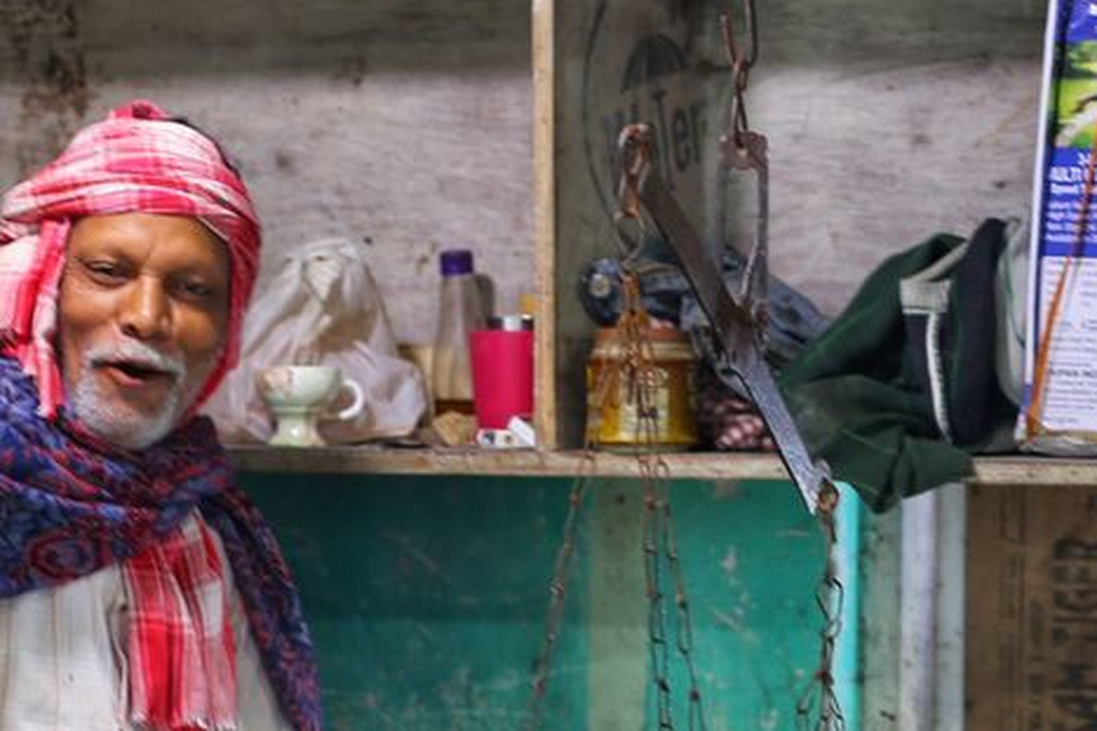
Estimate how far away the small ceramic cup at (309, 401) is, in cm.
396.9
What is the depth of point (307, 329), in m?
4.109
